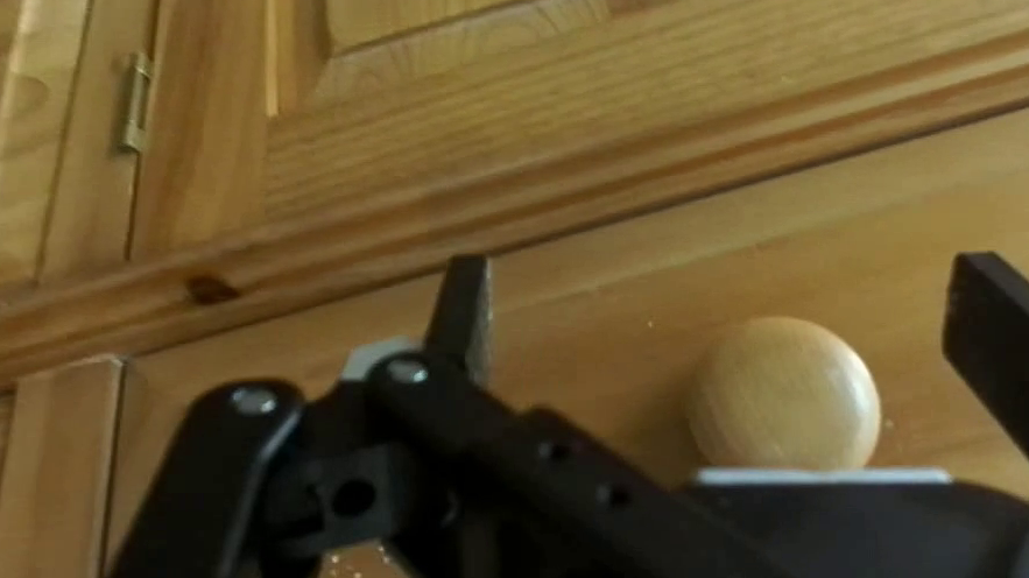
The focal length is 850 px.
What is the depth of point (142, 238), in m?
0.297
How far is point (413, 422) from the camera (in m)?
0.104
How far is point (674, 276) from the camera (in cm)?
25.7
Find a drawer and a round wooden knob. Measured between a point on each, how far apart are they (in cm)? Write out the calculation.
Drawer: at (629, 340), depth ~ 24.8 cm
Round wooden knob: at (790, 399), depth ~ 20.7 cm
Gap across the image ~ 3.6 cm
Depth gap = 24.8 - 20.7 = 4.1 cm
Straight-line distance = sqrt(gap across the image**2 + depth gap**2) = sqrt(3.6**2 + 4.1**2) = 5.5 cm
